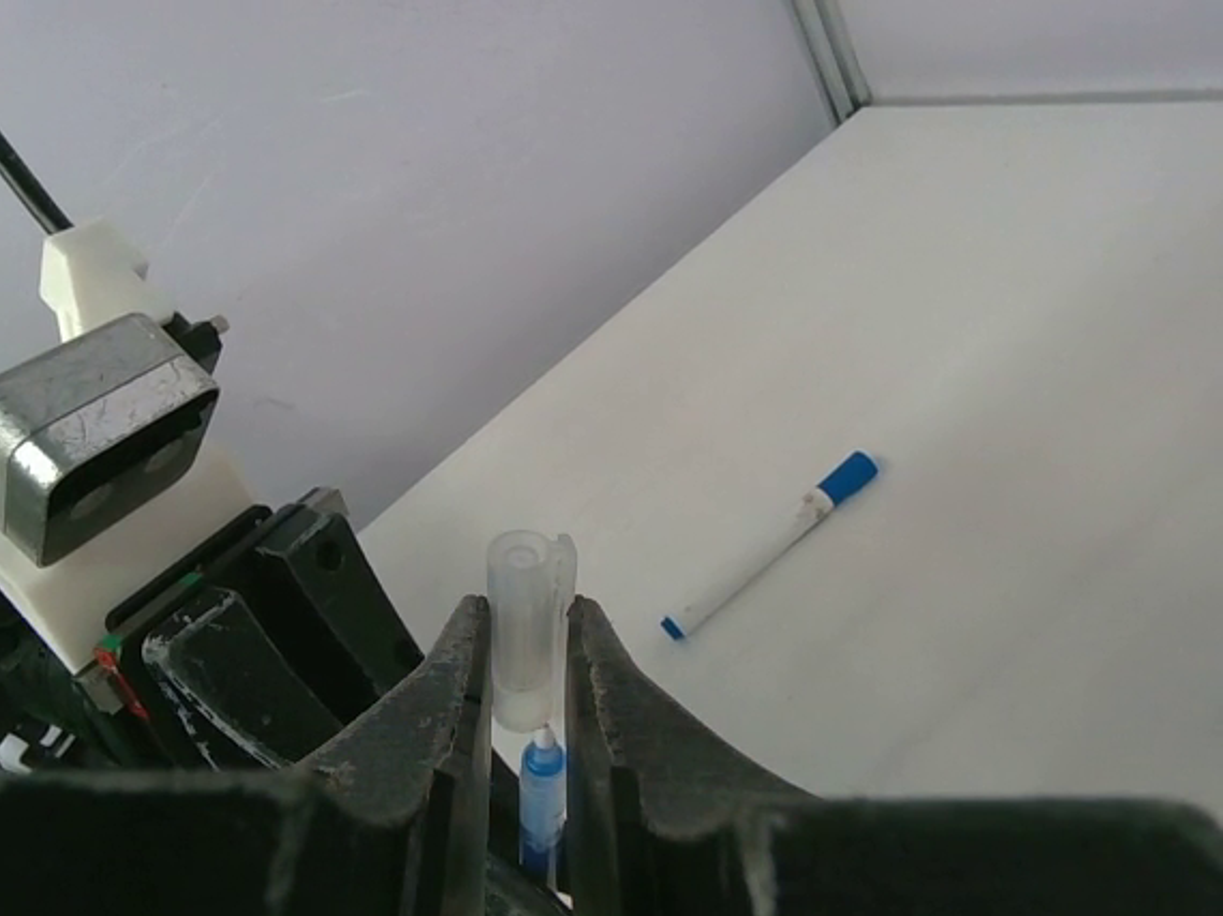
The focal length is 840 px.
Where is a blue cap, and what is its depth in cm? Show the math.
Location: (859, 470)
Endpoints: (829, 496), (870, 459)
Size in the image = sqrt((870 - 829)^2 + (496 - 459)^2) = 55 px
True size ≈ 3.0 cm
Distance from the camera = focal length * true size / size in the image = 840 * 3.0 / 55 = 45.8 cm
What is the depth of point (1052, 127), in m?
0.58
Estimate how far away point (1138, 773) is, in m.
0.29
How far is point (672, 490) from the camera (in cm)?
54.1
